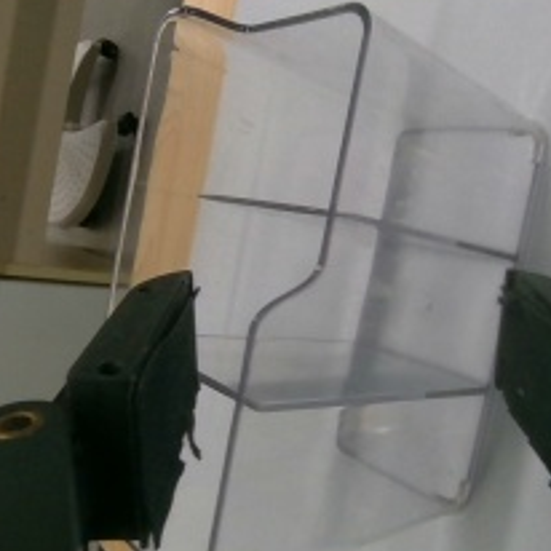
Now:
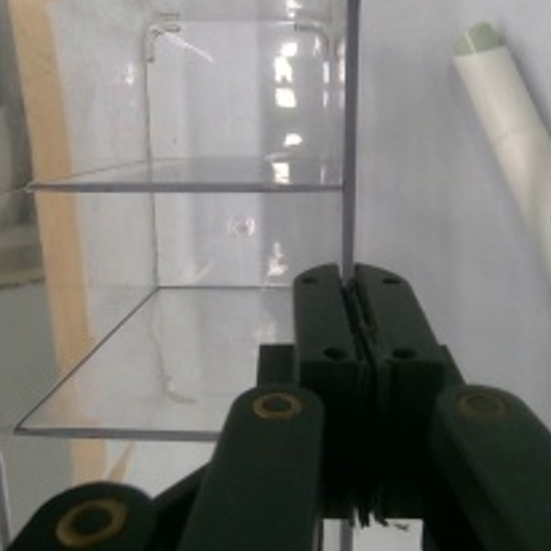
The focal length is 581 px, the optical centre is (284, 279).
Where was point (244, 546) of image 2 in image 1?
on the gripper
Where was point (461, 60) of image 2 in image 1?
out of view
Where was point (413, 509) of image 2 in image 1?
on the gripper
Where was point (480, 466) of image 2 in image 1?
on the gripper
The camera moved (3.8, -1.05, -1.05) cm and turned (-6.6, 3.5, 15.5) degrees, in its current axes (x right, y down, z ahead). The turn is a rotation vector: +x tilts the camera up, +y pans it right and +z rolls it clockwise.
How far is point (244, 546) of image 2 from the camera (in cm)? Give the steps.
In image 1: it moves with the camera, so can't triangulate
Depth by eye ~ 5.1 cm
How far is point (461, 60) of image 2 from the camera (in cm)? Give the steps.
In image 1: out of view, so can't triangulate
Depth by eye ~ 14.8 cm
